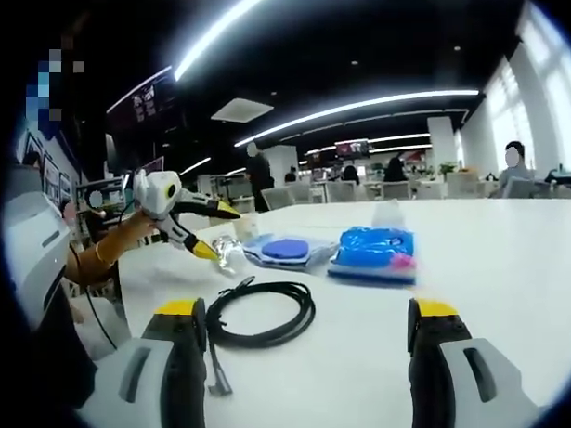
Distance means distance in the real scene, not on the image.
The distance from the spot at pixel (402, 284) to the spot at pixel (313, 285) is 13 cm.
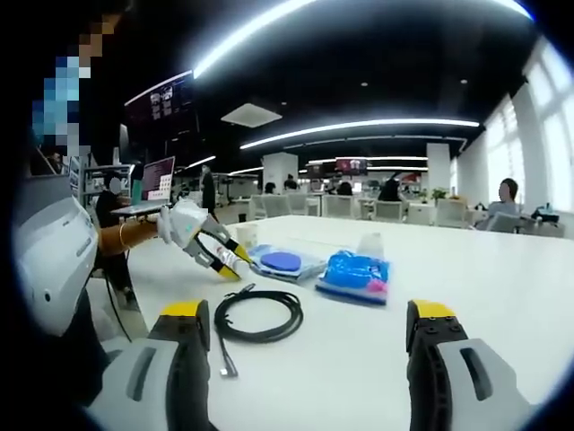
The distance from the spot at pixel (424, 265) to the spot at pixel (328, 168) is 510 cm.
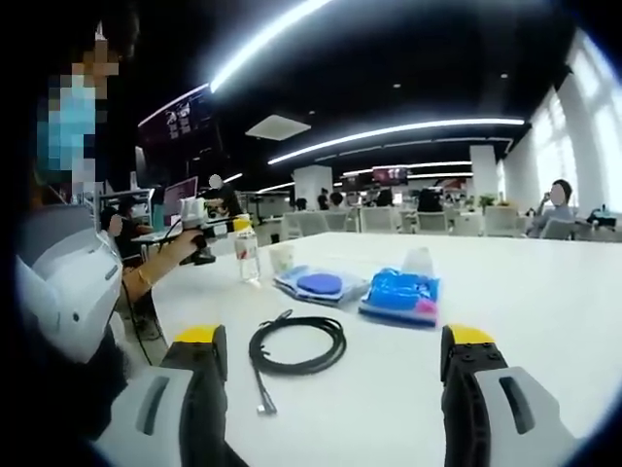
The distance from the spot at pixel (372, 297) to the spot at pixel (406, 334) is 8 cm.
